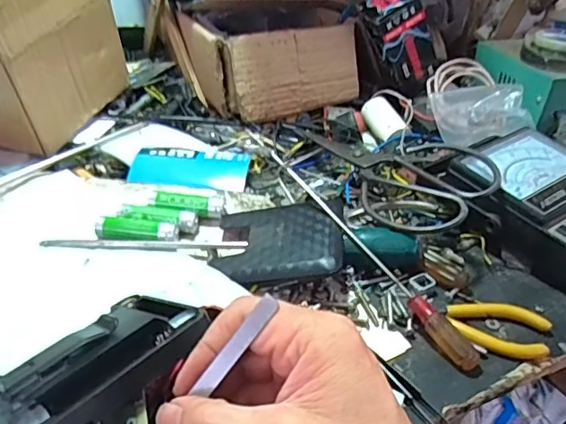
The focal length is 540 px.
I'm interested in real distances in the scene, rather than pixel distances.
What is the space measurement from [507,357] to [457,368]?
0.116ft

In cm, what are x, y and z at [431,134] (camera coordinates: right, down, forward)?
(14.9, -7.8, 54.3)

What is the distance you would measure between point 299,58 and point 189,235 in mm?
227

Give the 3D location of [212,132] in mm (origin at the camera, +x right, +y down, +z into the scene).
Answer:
(-74, -83, 568)

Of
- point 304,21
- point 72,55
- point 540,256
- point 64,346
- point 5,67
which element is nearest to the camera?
point 64,346

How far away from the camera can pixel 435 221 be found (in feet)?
1.522

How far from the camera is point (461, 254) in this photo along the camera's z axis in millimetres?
432

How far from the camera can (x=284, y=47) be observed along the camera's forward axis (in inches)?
21.33

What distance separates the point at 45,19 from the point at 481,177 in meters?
0.388

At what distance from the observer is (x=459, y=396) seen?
0.326 m

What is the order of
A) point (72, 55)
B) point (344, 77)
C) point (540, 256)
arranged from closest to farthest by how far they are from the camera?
point (540, 256) → point (72, 55) → point (344, 77)

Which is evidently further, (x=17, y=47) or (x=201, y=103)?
(x=201, y=103)

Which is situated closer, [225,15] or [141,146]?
[141,146]

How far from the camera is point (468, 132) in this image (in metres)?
0.541

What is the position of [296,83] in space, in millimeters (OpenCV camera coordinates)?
(14, -133, 558)

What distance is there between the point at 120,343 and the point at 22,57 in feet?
0.950

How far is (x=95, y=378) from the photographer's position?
10.94 inches

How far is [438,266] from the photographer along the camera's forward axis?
401 mm

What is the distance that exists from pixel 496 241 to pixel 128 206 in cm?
29.7

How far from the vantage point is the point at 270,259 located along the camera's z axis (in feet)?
1.273

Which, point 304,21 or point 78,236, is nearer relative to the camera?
point 78,236

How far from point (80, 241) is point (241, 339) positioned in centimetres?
22.9

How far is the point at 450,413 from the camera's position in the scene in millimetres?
319
